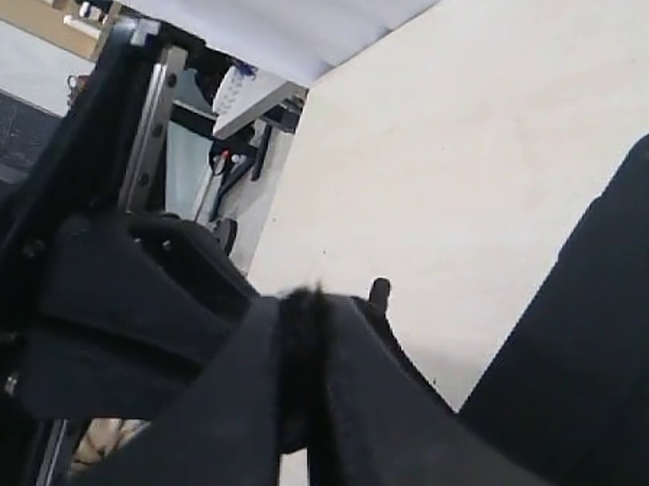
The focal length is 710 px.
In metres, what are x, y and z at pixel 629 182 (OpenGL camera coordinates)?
(0.103, 0.021, -0.250)

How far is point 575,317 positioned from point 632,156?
0.194 feet

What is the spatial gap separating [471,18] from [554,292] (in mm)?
346

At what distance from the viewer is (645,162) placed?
0.247 metres

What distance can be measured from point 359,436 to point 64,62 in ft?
12.439

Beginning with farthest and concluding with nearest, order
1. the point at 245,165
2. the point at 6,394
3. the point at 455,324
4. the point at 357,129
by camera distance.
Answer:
the point at 245,165 > the point at 357,129 > the point at 455,324 > the point at 6,394

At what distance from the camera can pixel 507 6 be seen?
50.8cm

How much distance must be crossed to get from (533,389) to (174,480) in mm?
214

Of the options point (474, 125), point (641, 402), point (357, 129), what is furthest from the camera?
point (357, 129)

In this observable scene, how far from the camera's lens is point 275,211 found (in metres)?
0.785

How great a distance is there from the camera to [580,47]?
419mm

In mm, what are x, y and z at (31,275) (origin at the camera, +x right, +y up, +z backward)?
(-79, -9, -191)

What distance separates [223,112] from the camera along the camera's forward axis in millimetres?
1262

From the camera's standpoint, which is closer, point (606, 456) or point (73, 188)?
point (73, 188)

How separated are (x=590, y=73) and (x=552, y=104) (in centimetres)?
2.8

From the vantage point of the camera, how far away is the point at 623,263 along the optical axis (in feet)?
0.787

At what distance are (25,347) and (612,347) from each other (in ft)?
0.572

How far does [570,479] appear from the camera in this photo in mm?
232

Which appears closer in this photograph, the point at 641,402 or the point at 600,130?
the point at 641,402

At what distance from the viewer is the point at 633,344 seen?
0.227 metres

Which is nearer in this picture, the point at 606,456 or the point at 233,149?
the point at 606,456

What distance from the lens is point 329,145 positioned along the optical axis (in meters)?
0.718

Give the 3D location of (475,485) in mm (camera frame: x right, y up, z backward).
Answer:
(13, -21, -66)
